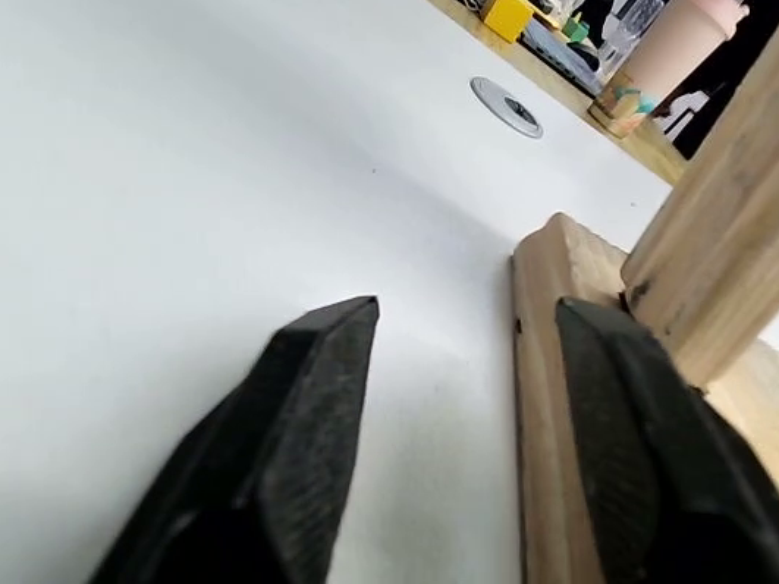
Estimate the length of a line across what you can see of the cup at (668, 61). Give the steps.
True size ≈ 7.0 cm
Endpoints: (641, 41), (686, 75)
Size in the image = √((686 − 641)² + (75 − 41)²) = 56 px
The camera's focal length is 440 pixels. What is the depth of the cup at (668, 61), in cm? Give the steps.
Distance = focal length × true size ÷ size in the image = 440 × 7.0 ÷ 56 = 55.0 cm
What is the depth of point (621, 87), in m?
0.566
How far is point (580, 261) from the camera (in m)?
0.134
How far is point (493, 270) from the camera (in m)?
0.164
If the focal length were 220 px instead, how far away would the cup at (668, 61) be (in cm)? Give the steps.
Distance = focal length × true size ÷ size in the image = 220 × 7.0 ÷ 56 = 27.5 cm
